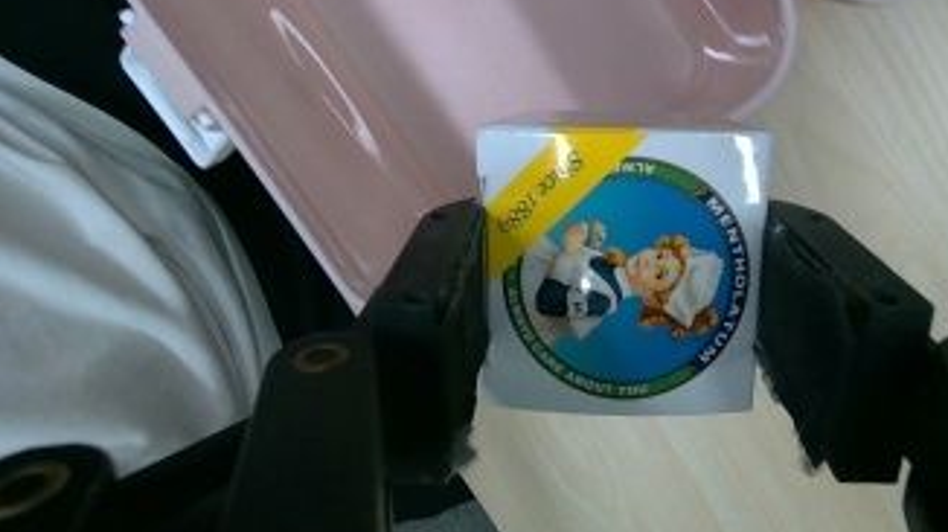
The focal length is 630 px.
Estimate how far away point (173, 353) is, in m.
0.338
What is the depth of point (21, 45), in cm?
37.5
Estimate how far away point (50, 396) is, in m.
0.300
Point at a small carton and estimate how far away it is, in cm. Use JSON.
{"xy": [623, 202], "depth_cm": 8.1}
